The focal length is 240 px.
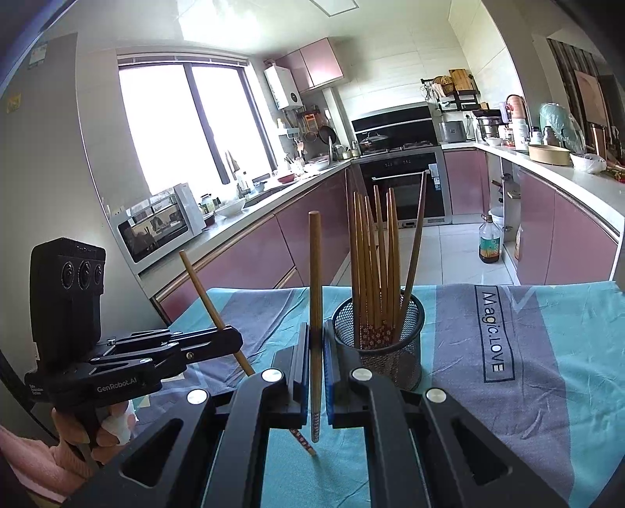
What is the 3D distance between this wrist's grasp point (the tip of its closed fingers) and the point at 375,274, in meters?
0.126

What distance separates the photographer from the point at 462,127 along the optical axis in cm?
155.6

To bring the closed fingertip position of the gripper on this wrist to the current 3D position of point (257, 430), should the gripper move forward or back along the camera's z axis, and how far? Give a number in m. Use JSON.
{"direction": "back", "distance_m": 0.076}

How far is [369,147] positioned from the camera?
82.53 inches

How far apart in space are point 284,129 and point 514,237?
2176 millimetres

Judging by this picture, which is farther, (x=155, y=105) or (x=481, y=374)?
(x=155, y=105)

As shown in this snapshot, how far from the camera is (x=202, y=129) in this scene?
1469 mm

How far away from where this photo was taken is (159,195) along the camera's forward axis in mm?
769

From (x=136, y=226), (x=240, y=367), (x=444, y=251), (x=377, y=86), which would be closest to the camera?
(x=240, y=367)

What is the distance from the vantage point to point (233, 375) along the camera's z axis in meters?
0.315

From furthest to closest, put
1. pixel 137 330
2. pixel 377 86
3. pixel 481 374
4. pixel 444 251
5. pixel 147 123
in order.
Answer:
pixel 377 86 → pixel 444 251 → pixel 147 123 → pixel 137 330 → pixel 481 374

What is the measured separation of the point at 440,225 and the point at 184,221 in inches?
85.24

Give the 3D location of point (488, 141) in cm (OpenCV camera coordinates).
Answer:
(122.2, -90.3, 116.1)

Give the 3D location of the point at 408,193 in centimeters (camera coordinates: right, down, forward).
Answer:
(89.3, -72.6, 207.1)

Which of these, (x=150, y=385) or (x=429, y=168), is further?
(x=429, y=168)

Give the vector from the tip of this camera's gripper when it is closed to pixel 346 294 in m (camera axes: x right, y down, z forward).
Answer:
(0.053, 0.004, 0.270)

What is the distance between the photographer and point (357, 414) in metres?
0.065

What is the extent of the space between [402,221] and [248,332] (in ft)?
7.169

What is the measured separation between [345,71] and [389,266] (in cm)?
274.1

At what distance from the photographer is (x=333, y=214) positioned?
1.799 meters

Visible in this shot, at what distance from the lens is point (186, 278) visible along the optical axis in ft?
2.351

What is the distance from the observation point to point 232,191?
1494 mm

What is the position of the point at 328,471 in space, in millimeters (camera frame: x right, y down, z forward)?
(13, 188, 166)

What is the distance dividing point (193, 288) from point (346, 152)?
7.312 ft

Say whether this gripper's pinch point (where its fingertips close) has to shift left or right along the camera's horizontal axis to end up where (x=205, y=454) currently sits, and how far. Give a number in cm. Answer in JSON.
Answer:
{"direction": "left", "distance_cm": 3.3}

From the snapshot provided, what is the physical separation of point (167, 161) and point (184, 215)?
0.755 metres
